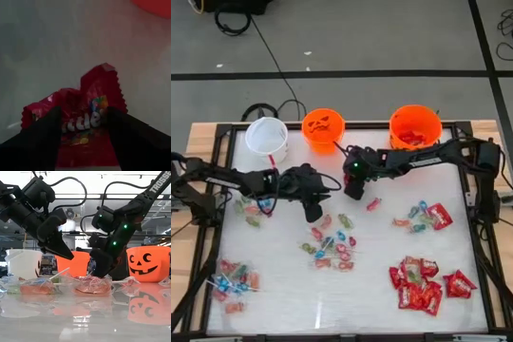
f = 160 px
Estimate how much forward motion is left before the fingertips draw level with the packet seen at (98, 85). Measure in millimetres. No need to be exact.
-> 5 mm.
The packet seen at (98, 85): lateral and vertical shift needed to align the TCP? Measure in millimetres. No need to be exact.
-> Right 8 mm, up 18 mm.
